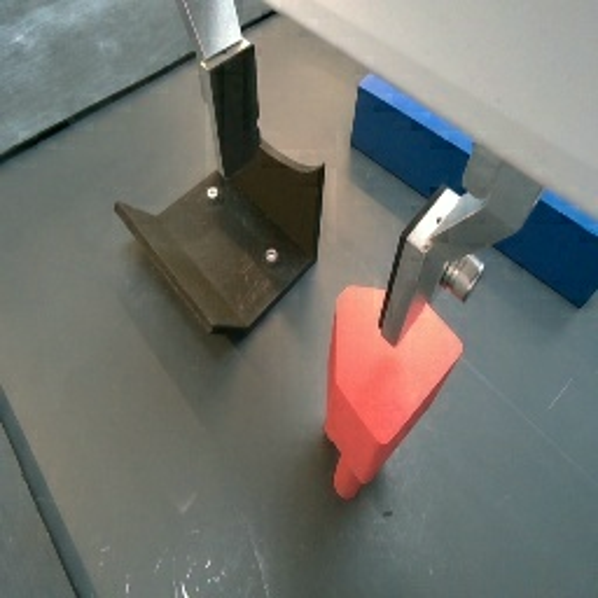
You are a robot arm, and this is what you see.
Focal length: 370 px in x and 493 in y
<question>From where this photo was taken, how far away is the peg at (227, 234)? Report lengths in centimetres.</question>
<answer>30 cm</answer>
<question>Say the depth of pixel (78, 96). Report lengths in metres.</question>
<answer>0.38 m</answer>
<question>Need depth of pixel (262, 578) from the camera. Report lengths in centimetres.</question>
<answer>20 cm</answer>
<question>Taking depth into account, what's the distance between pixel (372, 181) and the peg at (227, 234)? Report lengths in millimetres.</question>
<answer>145 mm</answer>
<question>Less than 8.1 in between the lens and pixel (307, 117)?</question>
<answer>No</answer>
